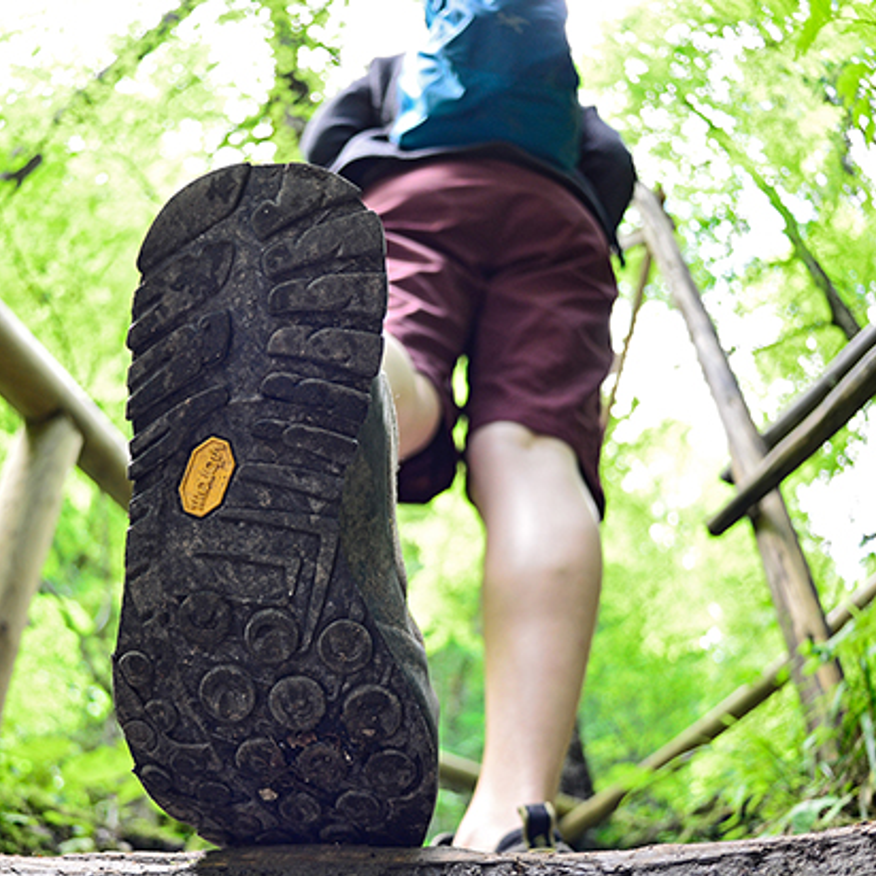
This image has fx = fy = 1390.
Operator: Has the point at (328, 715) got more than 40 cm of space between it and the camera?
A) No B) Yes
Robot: B
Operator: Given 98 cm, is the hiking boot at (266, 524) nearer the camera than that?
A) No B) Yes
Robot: B
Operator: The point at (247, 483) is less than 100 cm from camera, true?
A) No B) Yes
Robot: B
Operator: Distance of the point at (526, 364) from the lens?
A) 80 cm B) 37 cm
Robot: A
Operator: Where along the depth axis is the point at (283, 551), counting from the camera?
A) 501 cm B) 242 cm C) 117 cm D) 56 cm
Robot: D
